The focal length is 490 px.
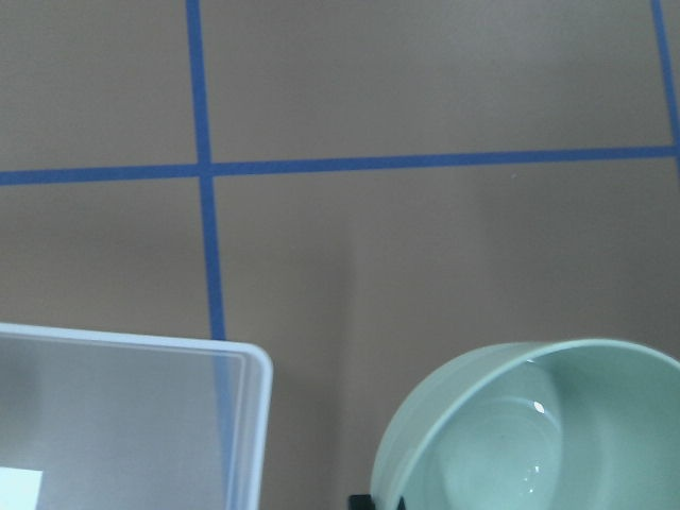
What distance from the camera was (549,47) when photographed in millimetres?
386

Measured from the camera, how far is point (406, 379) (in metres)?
0.351

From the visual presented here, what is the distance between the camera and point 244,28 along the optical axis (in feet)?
1.152

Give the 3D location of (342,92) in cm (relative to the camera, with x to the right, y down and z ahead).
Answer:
(0.2, -12.0, 35.9)

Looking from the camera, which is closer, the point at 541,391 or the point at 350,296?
the point at 541,391

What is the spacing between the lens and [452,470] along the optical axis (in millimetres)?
208

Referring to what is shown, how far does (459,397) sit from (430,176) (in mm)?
222

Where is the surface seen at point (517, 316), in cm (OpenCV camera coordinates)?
(13.2, 4.3, 36.7)

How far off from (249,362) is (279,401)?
3.4 centimetres

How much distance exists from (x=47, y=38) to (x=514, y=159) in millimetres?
340

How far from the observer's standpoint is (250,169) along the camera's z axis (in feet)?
1.131

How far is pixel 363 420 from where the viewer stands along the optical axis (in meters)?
0.344

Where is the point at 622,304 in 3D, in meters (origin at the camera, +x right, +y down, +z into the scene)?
(0.217, 0.036, 0.380)

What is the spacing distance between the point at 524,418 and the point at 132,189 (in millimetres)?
274

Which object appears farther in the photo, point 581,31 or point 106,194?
point 581,31

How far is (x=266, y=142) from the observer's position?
13.69 inches

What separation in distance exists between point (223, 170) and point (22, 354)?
0.573ft

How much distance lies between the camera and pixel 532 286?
0.370 metres

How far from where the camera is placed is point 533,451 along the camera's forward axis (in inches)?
8.29

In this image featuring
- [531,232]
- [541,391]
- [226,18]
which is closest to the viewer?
[541,391]

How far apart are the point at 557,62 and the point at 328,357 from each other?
0.945 ft

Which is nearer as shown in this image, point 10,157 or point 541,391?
point 541,391

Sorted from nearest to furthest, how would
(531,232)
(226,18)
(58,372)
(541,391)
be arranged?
1. (541,391)
2. (58,372)
3. (226,18)
4. (531,232)
